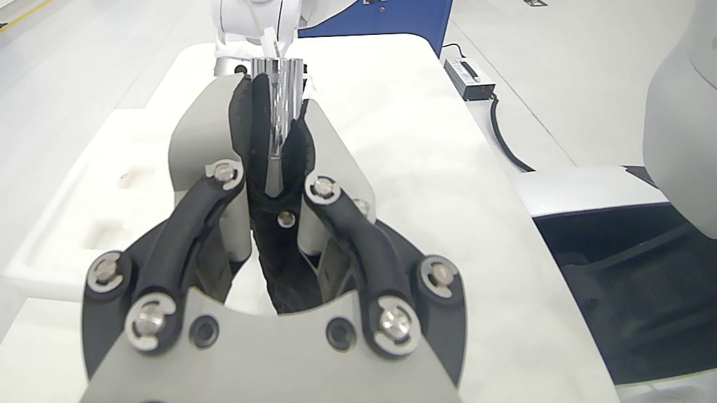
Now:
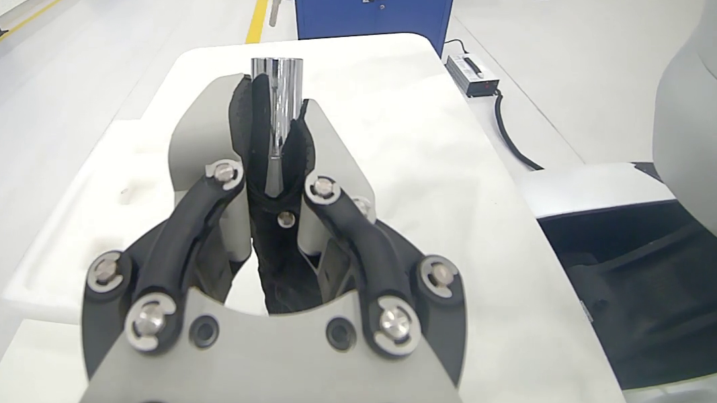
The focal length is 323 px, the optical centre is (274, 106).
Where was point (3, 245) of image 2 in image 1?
out of view
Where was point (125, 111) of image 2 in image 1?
[124, 107]
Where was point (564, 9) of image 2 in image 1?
[561, 16]
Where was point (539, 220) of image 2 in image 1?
[534, 219]
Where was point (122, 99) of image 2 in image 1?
[121, 94]
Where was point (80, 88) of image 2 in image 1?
[79, 83]
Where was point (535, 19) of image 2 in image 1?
[532, 26]
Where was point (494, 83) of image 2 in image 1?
[490, 87]
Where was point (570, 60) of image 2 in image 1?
[566, 66]
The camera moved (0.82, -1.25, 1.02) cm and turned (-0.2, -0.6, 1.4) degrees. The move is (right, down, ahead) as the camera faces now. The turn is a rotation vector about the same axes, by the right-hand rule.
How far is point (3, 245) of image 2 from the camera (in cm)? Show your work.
In image 1: out of view, so can't triangulate
Estimated depth: about 115.4 cm
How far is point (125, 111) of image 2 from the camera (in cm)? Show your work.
In image 1: (124, 107)
Lens distortion: small
Without the rotation = (124, 107) rotated by (0.2, 0.6, -1.4) degrees = (128, 109)
Disparity in x = 128 - 125 = 3 px, too small to triangulate
Estimated depth: about 171.2 cm
